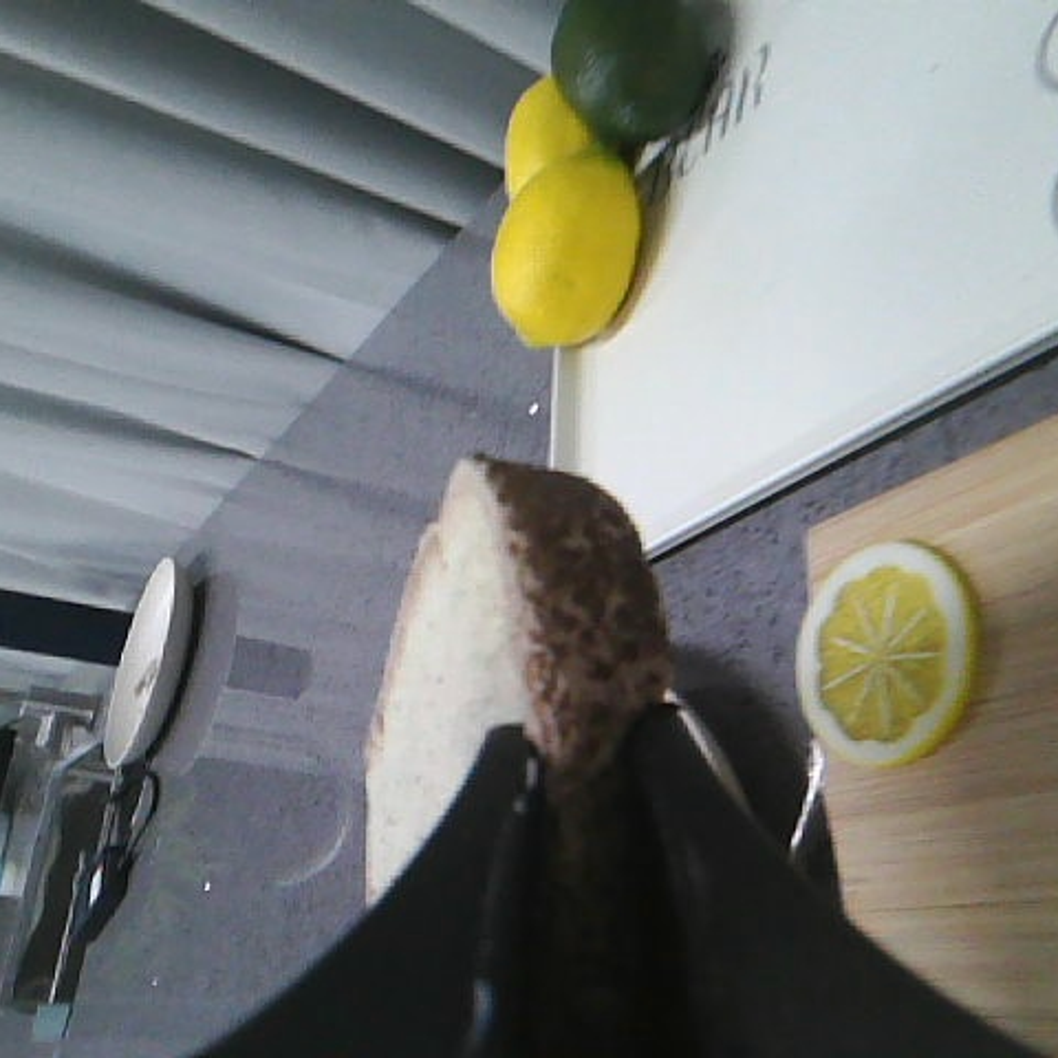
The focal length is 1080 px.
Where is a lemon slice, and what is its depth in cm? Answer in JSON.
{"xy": [887, 638], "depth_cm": 28.1}
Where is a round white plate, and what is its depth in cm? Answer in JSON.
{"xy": [157, 640], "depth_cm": 108.6}
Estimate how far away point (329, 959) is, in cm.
7.2
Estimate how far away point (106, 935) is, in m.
1.022
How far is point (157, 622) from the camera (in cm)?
110.5
